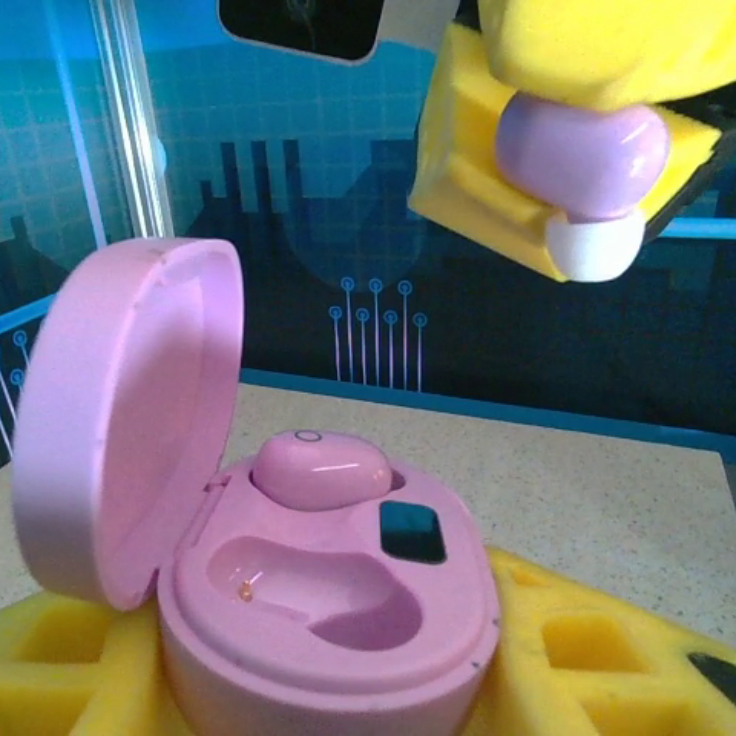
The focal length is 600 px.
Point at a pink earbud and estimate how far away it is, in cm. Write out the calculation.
Pixel: (318, 469)
Opposite edges: (252, 465), (393, 478)
Span in pixels = sqrt((393 - 252)^2 + (478 - 465)^2) = 142 px
Real span: about 2.1 cm
Distance = focal length * real span / span in pixels = 600 * 2.1 / 142 = 8.9 cm
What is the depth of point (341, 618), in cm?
6.8
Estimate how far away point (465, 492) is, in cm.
55.1
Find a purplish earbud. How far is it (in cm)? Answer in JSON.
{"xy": [580, 146], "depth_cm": 6.9}
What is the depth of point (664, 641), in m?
0.062
